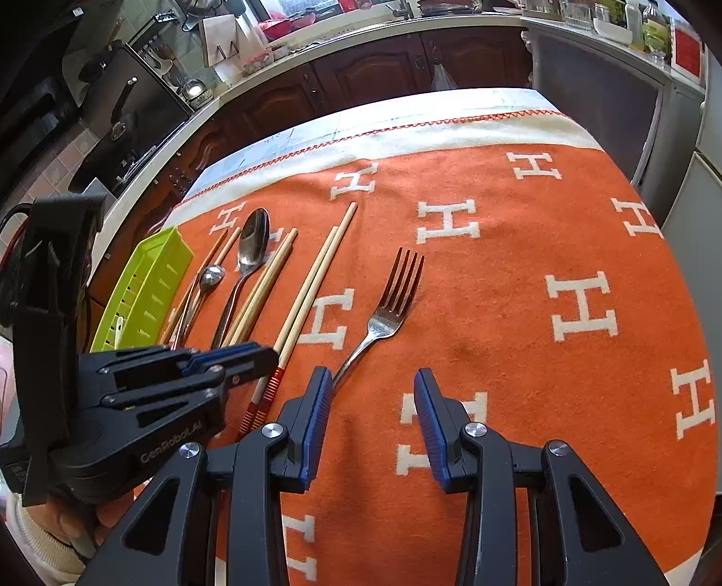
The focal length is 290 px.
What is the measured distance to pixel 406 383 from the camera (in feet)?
0.495

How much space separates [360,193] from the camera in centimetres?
25.3

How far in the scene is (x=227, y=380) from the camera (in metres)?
0.138

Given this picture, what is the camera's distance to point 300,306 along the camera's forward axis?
7.93 inches

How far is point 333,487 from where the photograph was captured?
0.130 metres

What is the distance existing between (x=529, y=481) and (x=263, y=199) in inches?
13.65

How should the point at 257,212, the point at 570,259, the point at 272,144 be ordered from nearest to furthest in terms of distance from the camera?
the point at 570,259
the point at 257,212
the point at 272,144

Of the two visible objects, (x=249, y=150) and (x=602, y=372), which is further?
(x=249, y=150)

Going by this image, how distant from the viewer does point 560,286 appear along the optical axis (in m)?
0.147

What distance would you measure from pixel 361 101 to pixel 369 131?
668mm

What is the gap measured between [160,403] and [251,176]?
1.174 feet

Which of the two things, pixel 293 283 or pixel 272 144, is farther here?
pixel 272 144

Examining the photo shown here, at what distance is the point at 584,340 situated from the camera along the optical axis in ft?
0.411

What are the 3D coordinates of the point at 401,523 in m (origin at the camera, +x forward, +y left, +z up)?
(0.109, -0.020, -0.117)

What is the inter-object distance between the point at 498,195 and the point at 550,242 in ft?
0.196

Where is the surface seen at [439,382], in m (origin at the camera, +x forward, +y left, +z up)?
(0.145, -0.042, -0.048)

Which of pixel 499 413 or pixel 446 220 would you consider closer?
pixel 499 413

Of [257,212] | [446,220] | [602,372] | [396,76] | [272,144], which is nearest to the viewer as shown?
[602,372]

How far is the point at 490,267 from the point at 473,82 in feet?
3.045

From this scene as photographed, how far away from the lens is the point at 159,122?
2.284 feet

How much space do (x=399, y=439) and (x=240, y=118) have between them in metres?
1.114

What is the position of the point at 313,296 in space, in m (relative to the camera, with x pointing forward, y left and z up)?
(0.204, 0.034, -0.003)

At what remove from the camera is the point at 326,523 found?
0.389 ft
